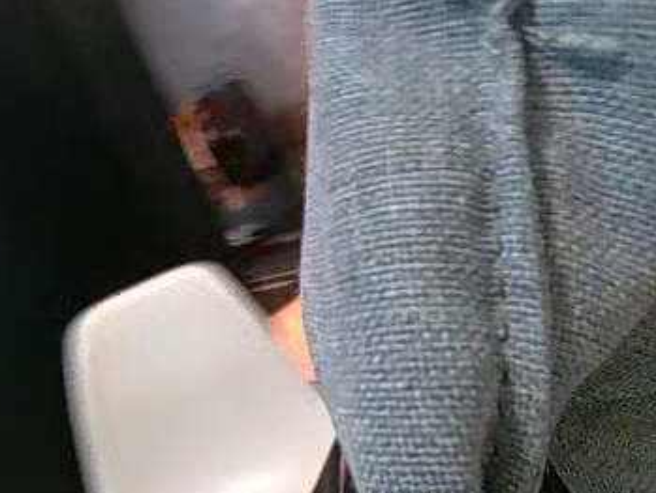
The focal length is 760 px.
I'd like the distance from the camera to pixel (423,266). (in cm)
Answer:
Roughly 6.7 centimetres
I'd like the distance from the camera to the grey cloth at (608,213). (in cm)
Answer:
Roughly 6.9 centimetres
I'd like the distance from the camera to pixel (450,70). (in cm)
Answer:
Roughly 7.3 centimetres
